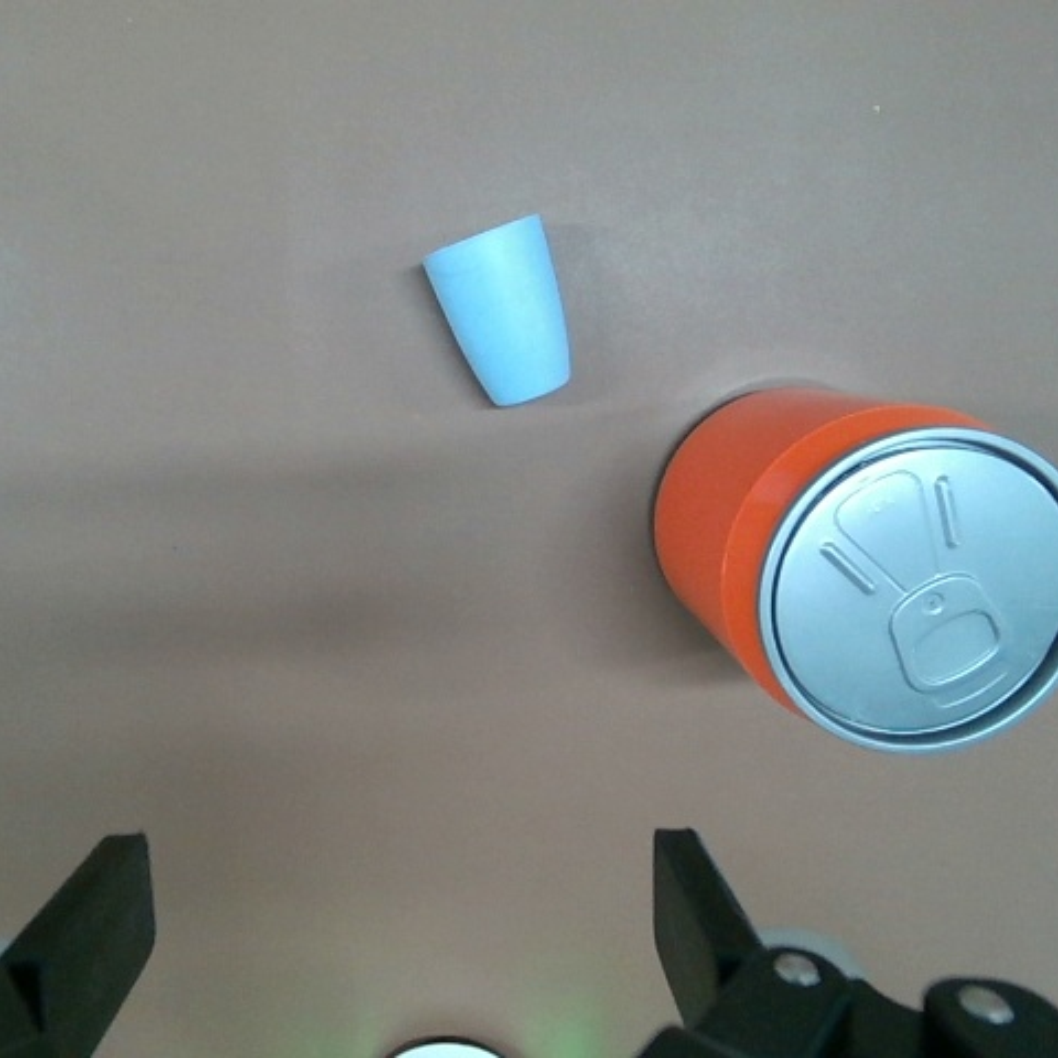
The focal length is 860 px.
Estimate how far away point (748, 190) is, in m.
0.559
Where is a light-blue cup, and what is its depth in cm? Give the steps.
Pixel: (494, 281)
Endpoints: (479, 234), (540, 394)
Size in the image = sqrt((540 - 479)^2 + (394 - 234)^2) = 171 px
True size ≈ 10.6 cm
Distance from the camera = focal length * true size / size in the image = 860 * 10.6 / 171 = 53.3 cm
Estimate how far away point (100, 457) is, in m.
0.612
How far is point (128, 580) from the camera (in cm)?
63.2
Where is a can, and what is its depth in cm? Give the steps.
Pixel: (887, 560)
Endpoints: (790, 709), (956, 410)
Size in the image = sqrt((956 - 790)^2 + (709 - 410)^2) = 342 px
True size ≈ 16.3 cm
Distance from the camera = focal length * true size / size in the image = 860 * 16.3 / 342 = 41.0 cm
